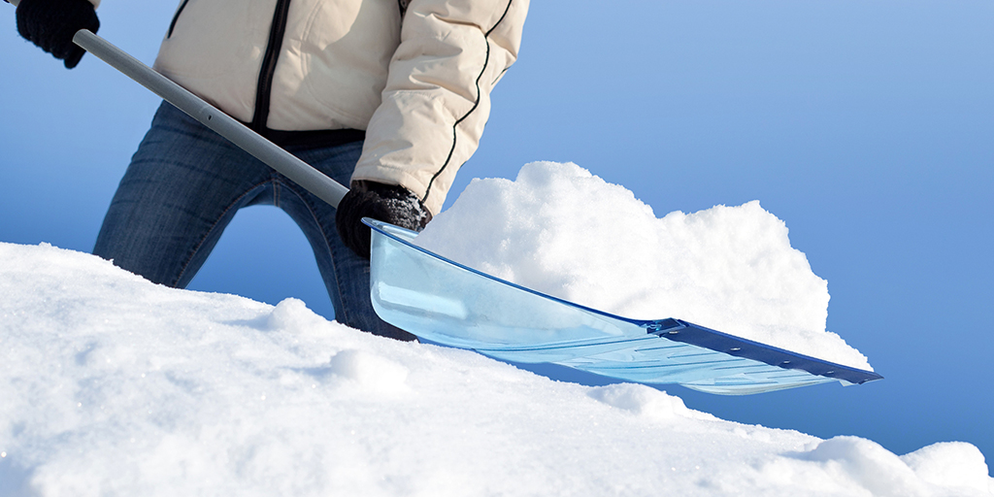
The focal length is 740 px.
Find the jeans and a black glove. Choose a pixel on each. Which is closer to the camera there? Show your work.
Jeans: pixel (210, 198), depth ≈ 99.0 cm
Black glove: pixel (377, 210), depth ≈ 84.8 cm
Depths: 84.8 < 99.0
Closer: black glove
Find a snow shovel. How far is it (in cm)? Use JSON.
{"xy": [574, 329], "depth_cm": 62.2}
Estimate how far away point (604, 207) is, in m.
0.706
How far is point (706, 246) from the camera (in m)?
0.787
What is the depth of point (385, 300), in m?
0.741
